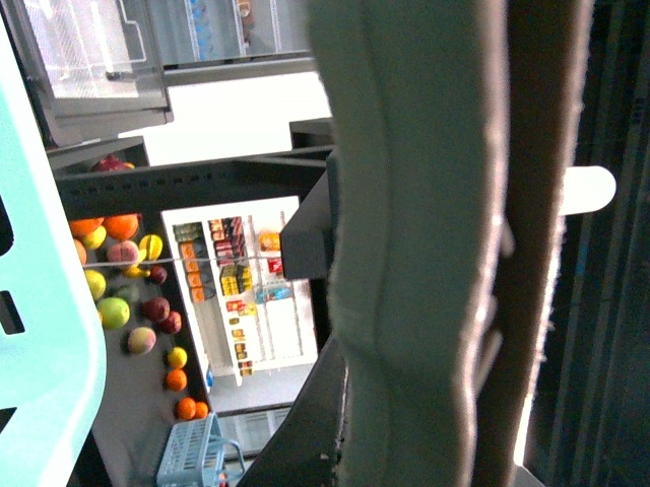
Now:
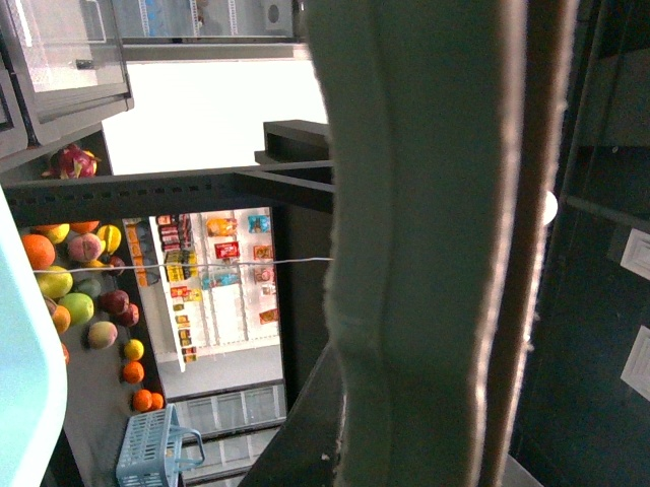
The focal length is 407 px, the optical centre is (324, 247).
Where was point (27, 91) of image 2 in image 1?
[46, 97]
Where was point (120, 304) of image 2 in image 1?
[160, 311]
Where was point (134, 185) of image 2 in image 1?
[138, 178]
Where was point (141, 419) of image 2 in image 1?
[184, 427]
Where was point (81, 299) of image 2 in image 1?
[116, 304]
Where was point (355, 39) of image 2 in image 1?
on the gripper
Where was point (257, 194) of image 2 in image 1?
[259, 181]
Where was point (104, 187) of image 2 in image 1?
[108, 181]
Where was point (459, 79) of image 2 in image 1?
on the gripper
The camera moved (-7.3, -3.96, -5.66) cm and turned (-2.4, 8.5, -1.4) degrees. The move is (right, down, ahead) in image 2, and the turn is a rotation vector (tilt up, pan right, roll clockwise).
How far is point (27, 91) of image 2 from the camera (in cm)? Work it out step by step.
Same point in image 1: (46, 97)
Lens distortion: small
Without the rotation = (46, 97) rotated by (2.4, -8.5, 1.4) degrees = (-55, 48)
Parallax in x = -55 - 27 = -82 px
Pixels from centre = -55 - 324 = -379 px
Depth = (focal length × move right - pixels from centre × move ahead) / parallax = (407 × (-7.3) - (-379) × (-5.66)) / (-82) = (-2971.1 - 2145.14) / (-82) = -5116.24 / (-82) = 62.4 cm
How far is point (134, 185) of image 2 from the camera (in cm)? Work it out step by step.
Same point in image 1: (138, 178)
Lens distortion: small
Without the rotation = (138, 178) rotated by (2.4, -8.5, 1.4) degrees = (59, 148)
Parallax in x = 59 - 134 = -75 px
Pixels from centre = 59 - 324 = -265 px
Depth = (focal length × move right - pixels from centre × move ahead) / parallax = (407 × (-7.3) - (-265) × (-5.66)) / (-75) = (-2971.1 - 1499.9) / (-75) = -4471 / (-75) = 59.6 cm
